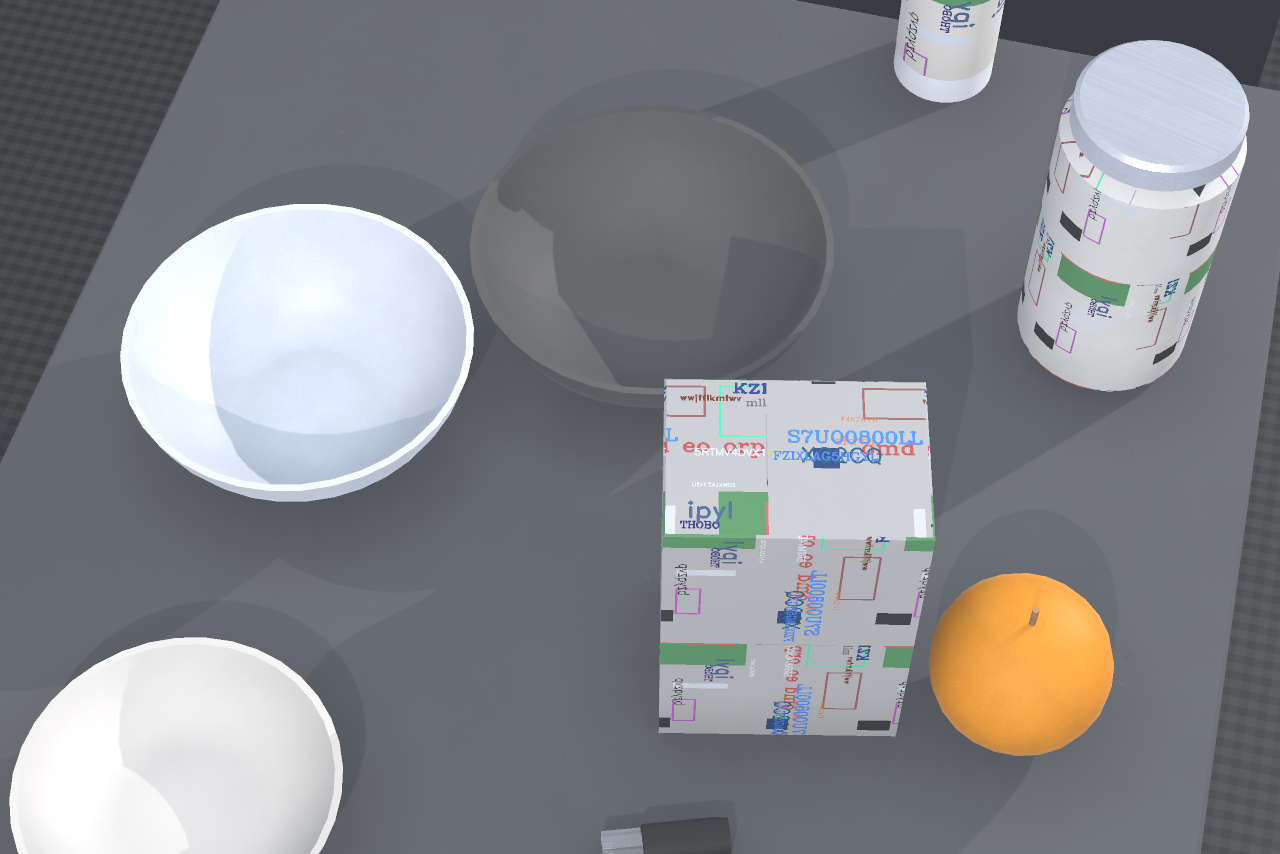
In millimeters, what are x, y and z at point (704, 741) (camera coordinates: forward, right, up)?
(931, 25, -121)

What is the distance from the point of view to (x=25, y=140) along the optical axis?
83.85 inches

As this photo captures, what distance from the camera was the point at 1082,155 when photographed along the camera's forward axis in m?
0.921

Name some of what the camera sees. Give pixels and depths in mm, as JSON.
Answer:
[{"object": "bowl", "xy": [297, 351], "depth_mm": 1026}]

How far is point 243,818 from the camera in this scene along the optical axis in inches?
35.76

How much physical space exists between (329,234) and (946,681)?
325 mm

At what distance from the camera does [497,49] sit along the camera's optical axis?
3.695 feet

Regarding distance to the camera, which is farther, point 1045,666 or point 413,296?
point 413,296

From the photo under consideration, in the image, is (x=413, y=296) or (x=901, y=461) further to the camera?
(x=413, y=296)

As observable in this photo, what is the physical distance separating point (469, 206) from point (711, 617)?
29.4 centimetres

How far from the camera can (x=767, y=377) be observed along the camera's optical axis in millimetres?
1024

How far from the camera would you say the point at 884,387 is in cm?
84.1

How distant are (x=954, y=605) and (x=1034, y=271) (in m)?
0.162

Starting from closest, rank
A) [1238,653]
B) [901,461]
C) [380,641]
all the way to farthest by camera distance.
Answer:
1. [901,461]
2. [380,641]
3. [1238,653]

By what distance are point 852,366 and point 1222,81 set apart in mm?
200

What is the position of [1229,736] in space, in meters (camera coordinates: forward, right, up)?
(1.813, 0.443, -0.233)

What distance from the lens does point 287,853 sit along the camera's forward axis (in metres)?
0.892

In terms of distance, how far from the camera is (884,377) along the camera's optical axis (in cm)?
102.5
